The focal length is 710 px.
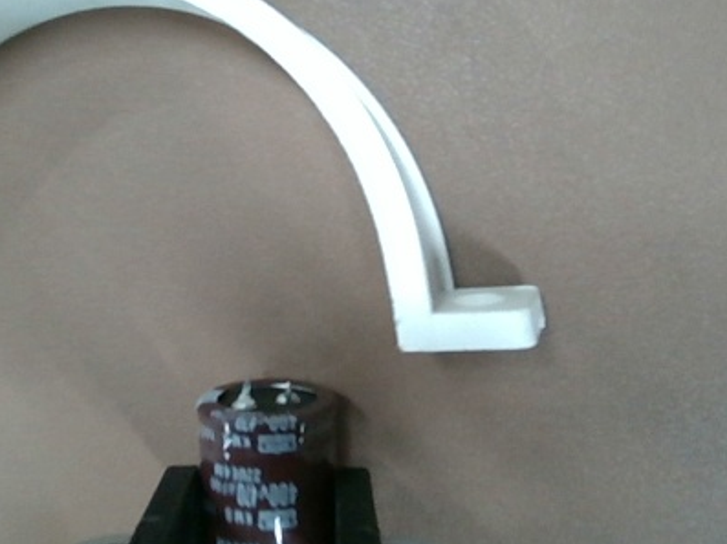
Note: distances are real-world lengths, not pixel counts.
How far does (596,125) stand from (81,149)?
0.119 meters

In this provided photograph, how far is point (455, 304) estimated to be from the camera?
0.140 m

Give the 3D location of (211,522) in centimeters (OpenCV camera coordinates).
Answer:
(-3.2, 5.3, 14.9)

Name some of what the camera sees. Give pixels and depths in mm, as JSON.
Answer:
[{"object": "dark brown electrolytic capacitor", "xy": [266, 499], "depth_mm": 145}]

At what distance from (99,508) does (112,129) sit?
9.8 centimetres

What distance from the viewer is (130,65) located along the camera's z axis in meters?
0.165

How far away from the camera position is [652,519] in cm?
15.8

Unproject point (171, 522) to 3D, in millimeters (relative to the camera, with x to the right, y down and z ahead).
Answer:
(-37, 48, 133)

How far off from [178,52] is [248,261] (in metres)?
0.052

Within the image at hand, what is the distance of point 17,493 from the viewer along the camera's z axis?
18.6 centimetres

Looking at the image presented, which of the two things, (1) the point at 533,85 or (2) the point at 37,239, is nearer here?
(1) the point at 533,85

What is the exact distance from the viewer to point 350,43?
0.156 m

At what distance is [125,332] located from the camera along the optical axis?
0.572ft

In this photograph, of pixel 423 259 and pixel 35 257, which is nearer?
pixel 423 259

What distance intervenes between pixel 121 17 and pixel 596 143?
11.1 centimetres

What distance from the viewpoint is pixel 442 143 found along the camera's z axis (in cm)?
15.5

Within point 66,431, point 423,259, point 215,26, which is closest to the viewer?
point 423,259

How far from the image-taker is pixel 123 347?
0.574 ft
